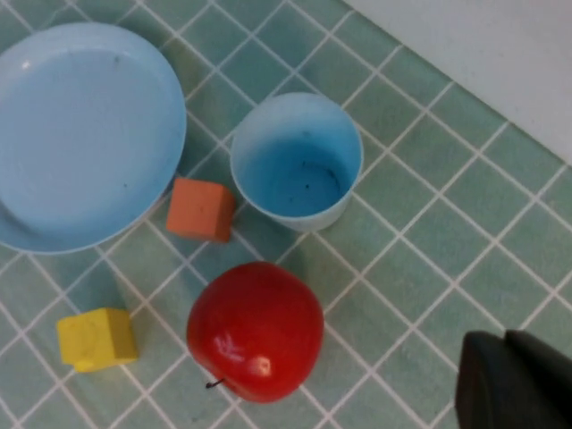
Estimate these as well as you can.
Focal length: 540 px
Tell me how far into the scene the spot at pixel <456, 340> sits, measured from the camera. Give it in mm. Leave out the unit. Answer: 372
